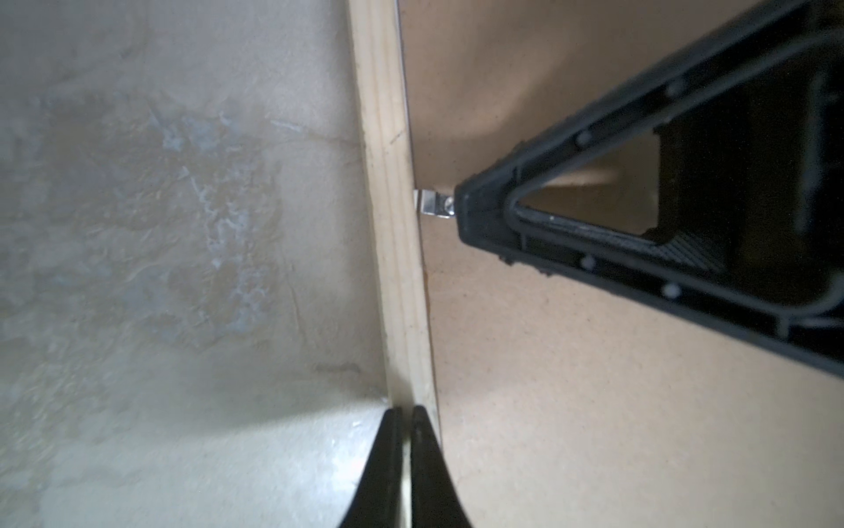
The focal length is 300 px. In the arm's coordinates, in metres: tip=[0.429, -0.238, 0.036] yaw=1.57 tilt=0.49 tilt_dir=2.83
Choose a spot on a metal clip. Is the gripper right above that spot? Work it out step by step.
Metal clip: at (435, 204)
Where the gripper would land: (394, 395)
Gap right in the picture ≈ 0.015 m
Gap up in the picture ≈ 0.069 m
Picture right, in the arm's axes = (cos(yaw), sin(yaw)) = (cos(1.57), sin(1.57)) = (0.001, 1.000)
Picture up, in the arm's axes = (-sin(yaw), cos(yaw)) = (-1.000, 0.001)
Move = gap right * picture right + gap up * picture up = 0.015 * (0.001, 1.000) + 0.069 * (-1.000, 0.001) = (-0.069, 0.015) m
Goal = tip + move = (0.429, -0.238) + (-0.069, 0.015) = (0.360, -0.223) m
Length of the move = sqrt((-0.069)^2 + 0.015^2) = 0.071 m
Lined up (within 0.02 m)? 0.071 >= 0.02, so no
